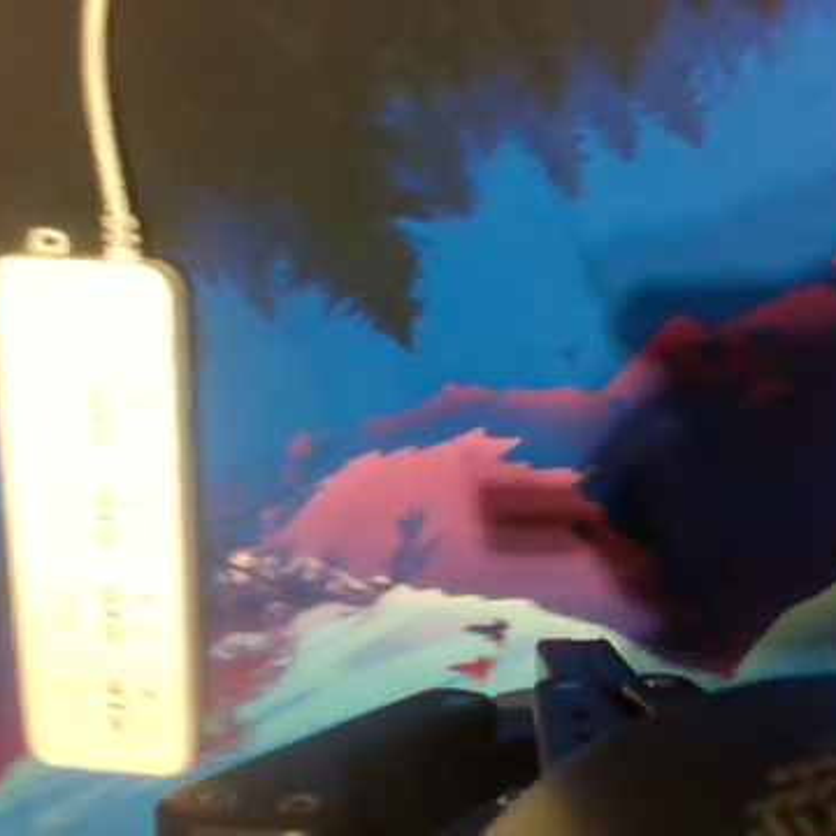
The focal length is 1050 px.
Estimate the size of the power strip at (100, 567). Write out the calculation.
Real size: about 21.8 cm
Edges: (84, 261), (111, 768)
Apparent size = sqrt((111 - 84)^2 + (768 - 261)^2) = 508 px
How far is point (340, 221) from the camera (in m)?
0.41
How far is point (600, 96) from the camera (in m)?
0.39
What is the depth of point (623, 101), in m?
0.39
